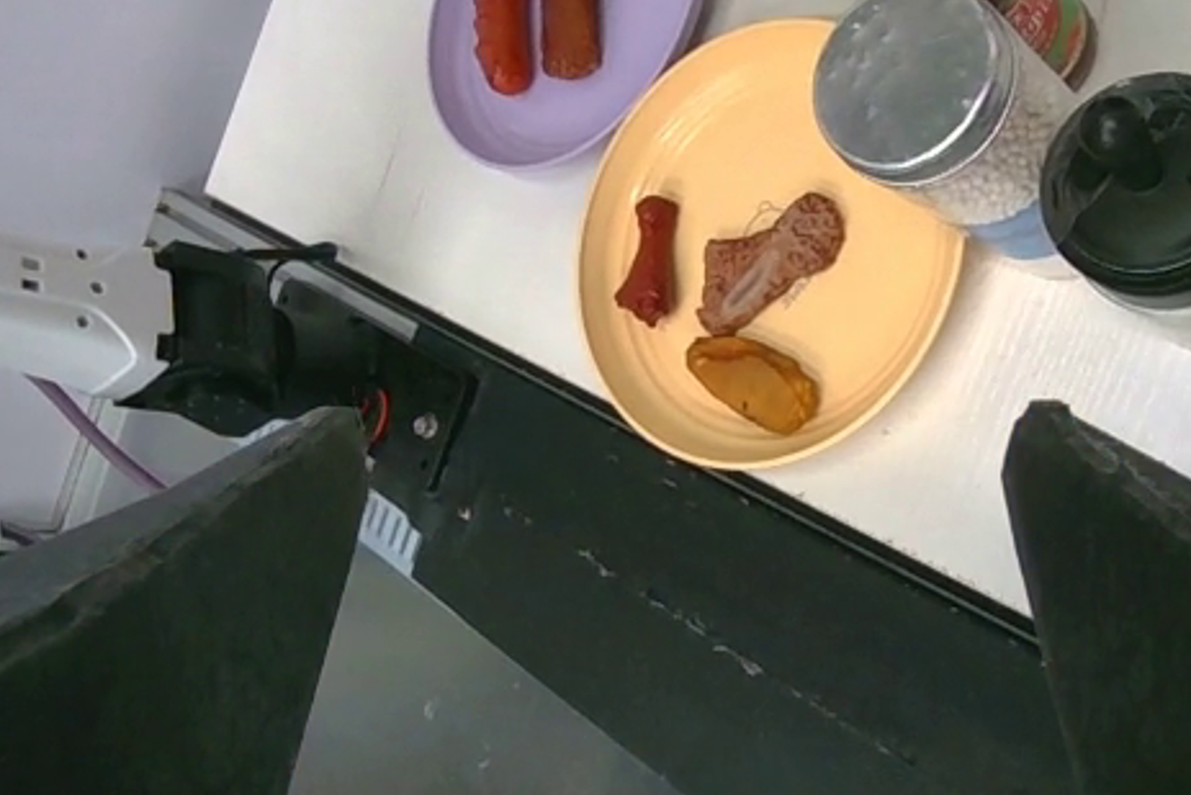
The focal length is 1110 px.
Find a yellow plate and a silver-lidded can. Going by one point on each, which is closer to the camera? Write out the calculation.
Yellow plate: at (718, 147), depth ≈ 52.7 cm
Silver-lidded can: at (945, 104), depth ≈ 30.0 cm
Depths: 30.0 < 52.7
Closer to the camera: silver-lidded can
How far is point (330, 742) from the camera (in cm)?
63.0
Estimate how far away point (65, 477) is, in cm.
87.6
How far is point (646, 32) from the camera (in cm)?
57.1
